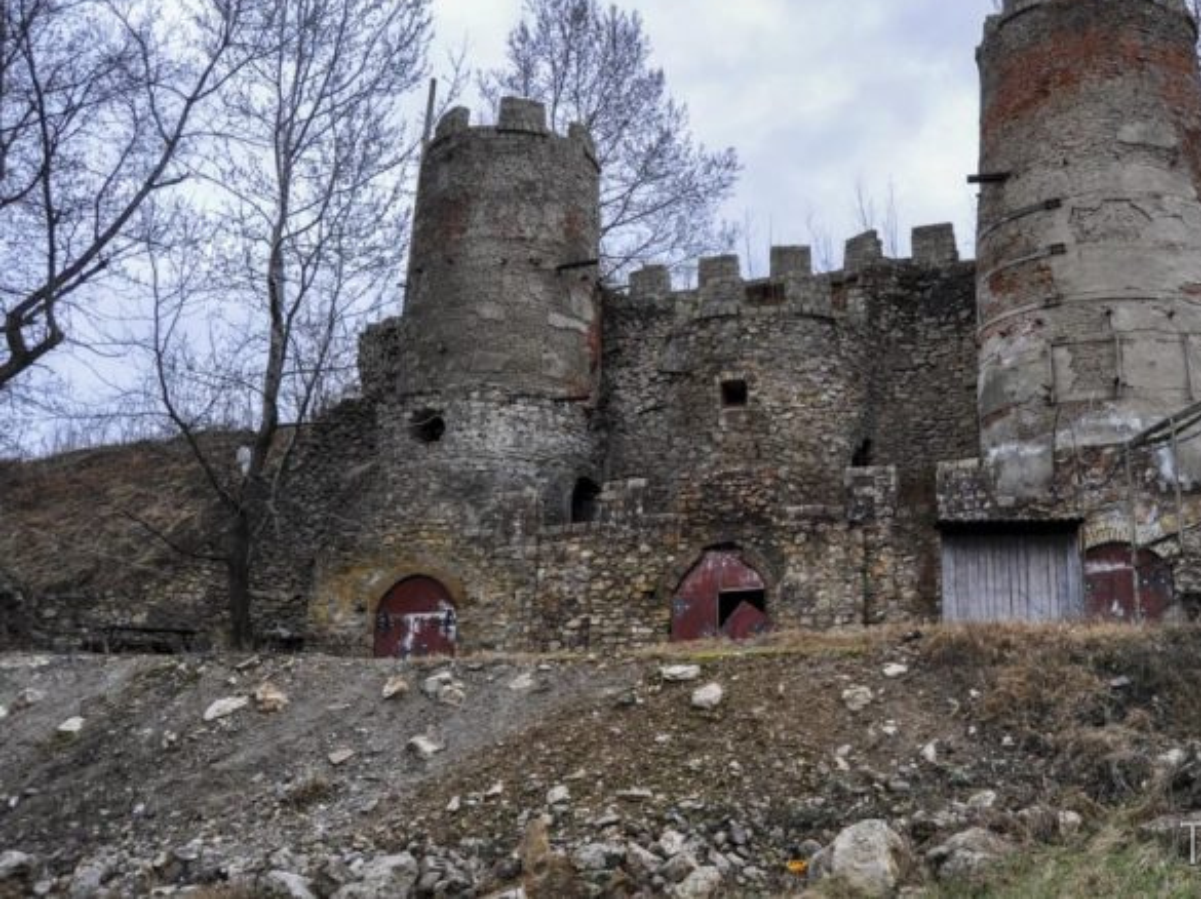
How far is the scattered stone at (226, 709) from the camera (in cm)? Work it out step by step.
Edges: (202, 717), (250, 697)
Real span ≈ 42.4 cm
Apparent span = √((250 − 202)² + (717 − 697)²) = 52 px
Focal length ≈ 1480 px
Distance = focal length × real span / apparent span = 1480 × 42.4 / 52 = 1206.8 cm
